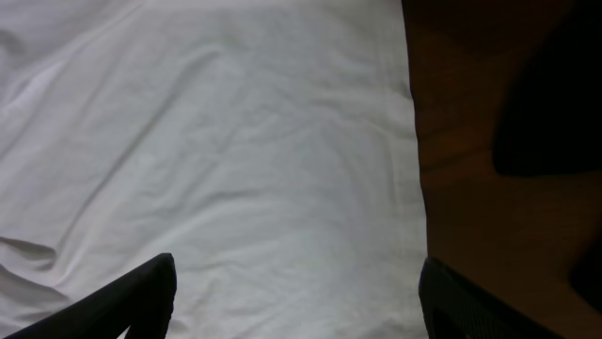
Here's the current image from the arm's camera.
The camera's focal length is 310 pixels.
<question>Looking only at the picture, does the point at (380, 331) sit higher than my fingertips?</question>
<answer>No.</answer>
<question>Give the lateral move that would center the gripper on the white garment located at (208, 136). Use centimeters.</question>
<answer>7.9 cm left.</answer>
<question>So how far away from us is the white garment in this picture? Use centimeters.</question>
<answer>26.6 cm.</answer>
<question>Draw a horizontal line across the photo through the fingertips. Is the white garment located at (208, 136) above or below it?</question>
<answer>Above.</answer>
